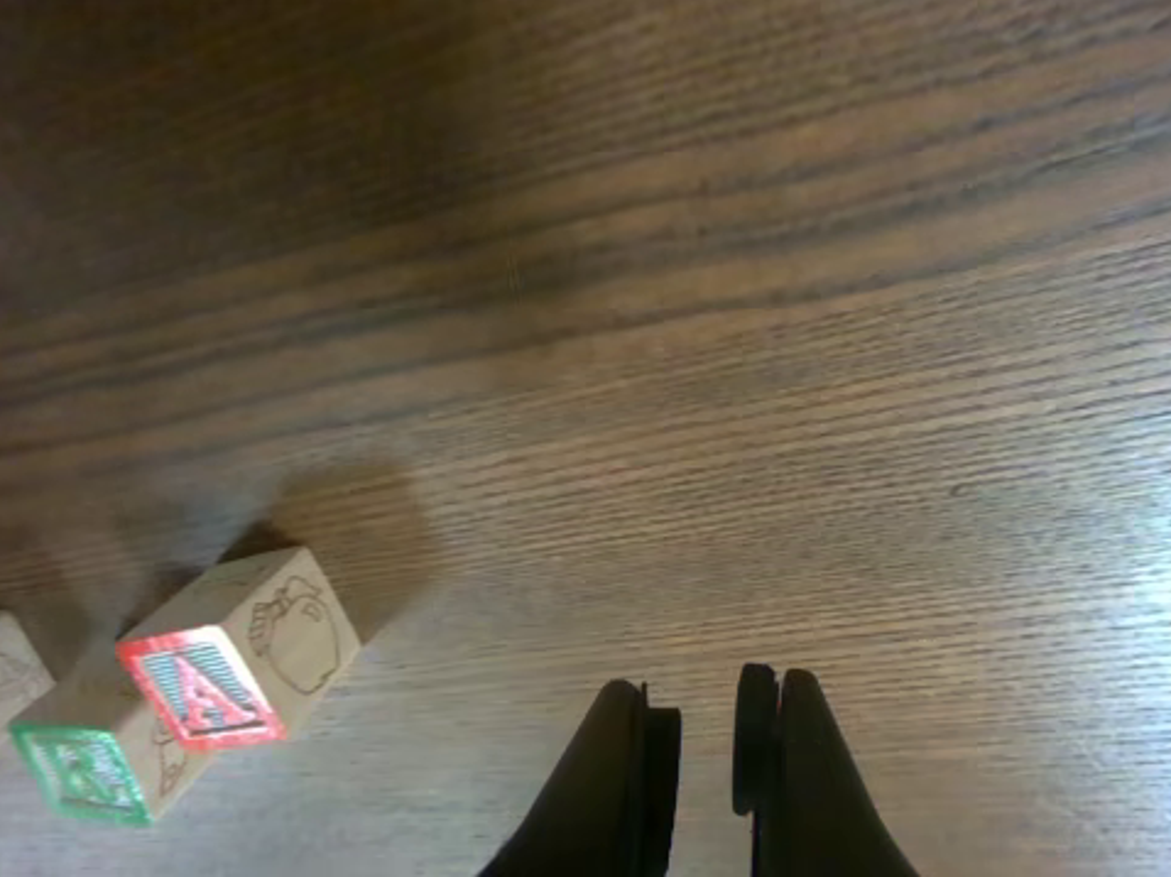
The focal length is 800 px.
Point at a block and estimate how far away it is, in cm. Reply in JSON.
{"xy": [236, 657], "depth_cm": 15.9}
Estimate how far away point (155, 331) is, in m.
0.17
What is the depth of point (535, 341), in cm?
15.1
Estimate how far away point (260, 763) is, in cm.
21.8
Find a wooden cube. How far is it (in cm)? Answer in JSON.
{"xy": [111, 765], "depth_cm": 18.2}
